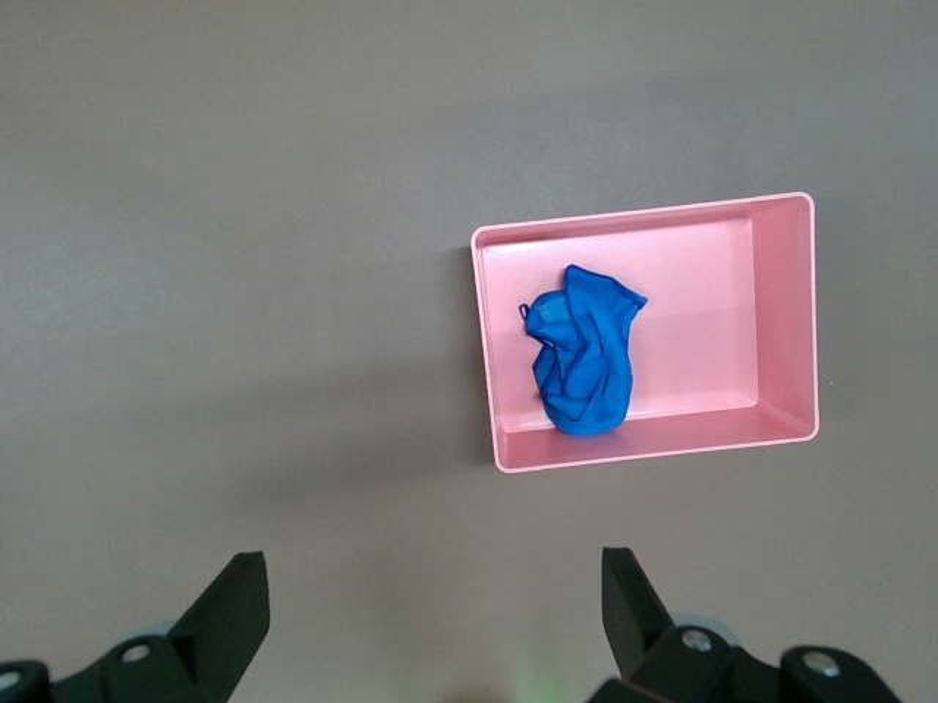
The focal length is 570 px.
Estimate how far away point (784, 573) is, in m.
0.69
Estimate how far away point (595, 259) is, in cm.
63.1
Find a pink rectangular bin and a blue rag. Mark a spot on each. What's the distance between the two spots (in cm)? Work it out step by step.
Pink rectangular bin: pixel (724, 347), depth ≈ 64.5 cm
Blue rag: pixel (581, 322), depth ≈ 61.7 cm
Gap across the image ≈ 17.2 cm
Depth gap = 64.5 − 61.7 = 2.8 cm
Total distance = √(gap across the image² + depth gap²) = √(17.2² + 2.8²) = 17.4 cm
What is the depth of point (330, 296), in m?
0.64
